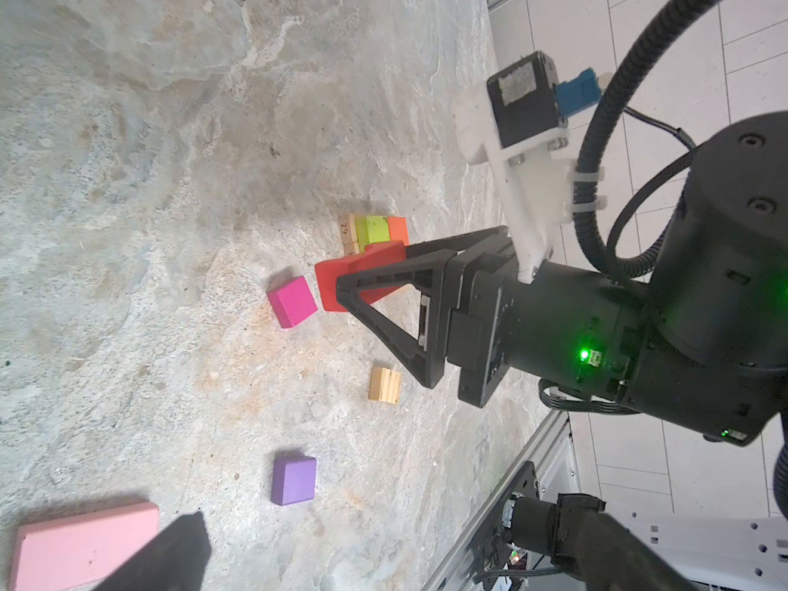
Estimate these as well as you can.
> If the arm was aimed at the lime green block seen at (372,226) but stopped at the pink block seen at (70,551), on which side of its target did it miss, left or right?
Left.
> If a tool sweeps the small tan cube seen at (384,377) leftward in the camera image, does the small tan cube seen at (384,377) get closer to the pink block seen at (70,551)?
Yes.
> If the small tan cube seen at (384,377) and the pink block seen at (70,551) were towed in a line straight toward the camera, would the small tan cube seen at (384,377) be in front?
No.
